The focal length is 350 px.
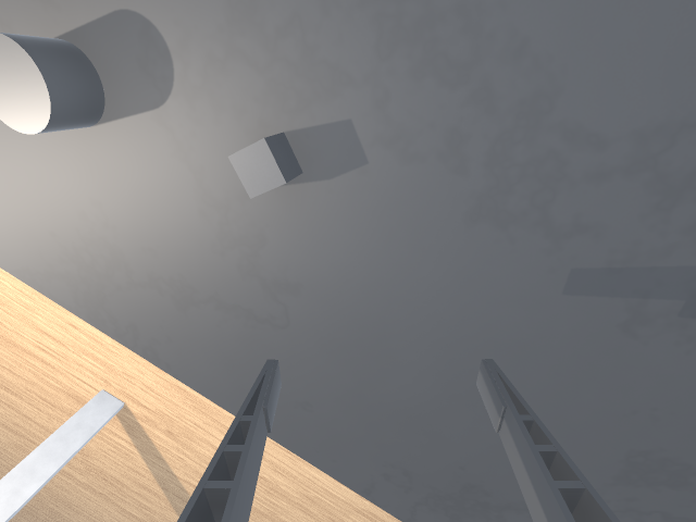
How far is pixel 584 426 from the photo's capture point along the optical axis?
0.184m

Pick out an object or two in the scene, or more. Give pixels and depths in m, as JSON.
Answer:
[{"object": "cap", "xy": [47, 85], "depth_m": 0.143}, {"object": "block", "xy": [265, 164], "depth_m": 0.143}]

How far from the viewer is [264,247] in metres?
0.184

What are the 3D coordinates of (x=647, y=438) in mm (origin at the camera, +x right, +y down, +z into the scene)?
(152, 90, 178)

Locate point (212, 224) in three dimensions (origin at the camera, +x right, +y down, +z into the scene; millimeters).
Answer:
(-72, -19, 186)

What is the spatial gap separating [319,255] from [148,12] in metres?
0.126

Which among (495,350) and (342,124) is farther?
(495,350)

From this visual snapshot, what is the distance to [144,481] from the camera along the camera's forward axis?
1998 mm

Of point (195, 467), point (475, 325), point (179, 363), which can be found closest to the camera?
point (475, 325)

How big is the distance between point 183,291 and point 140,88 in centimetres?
11.1

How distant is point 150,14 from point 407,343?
0.627 ft

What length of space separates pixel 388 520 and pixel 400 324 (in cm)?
178.6

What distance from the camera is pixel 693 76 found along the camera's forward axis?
11.3 centimetres

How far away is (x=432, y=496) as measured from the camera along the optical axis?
0.792ft

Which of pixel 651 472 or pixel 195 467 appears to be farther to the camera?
pixel 195 467

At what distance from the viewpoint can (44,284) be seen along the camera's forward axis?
0.244 metres

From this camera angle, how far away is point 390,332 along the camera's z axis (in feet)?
0.618

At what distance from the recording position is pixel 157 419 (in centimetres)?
167.2
